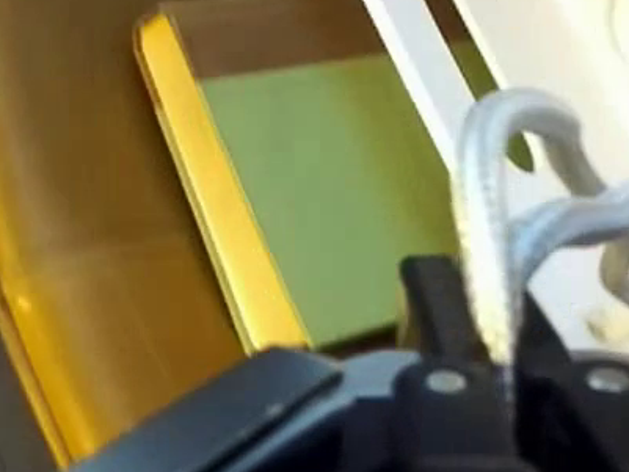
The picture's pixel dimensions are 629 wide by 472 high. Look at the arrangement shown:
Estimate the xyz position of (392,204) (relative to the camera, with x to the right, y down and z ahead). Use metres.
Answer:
(0.031, -0.013, 0.461)

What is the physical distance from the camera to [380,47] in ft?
1.598

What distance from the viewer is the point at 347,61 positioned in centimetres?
47.5

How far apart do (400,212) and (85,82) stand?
0.441ft

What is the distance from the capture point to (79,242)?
1.335 ft

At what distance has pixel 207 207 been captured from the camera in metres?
0.434

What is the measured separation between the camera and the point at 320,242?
0.437 m

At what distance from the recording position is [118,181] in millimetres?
426

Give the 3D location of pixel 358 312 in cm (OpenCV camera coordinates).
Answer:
(1.6, 2.9, 43.5)

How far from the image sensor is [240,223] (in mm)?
429

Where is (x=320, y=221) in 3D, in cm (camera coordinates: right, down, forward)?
(0.2, -0.6, 44.1)

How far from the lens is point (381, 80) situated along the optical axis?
0.481 m

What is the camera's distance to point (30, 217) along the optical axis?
40.4cm

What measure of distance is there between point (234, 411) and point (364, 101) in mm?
360

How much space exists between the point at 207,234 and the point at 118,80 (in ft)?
0.231
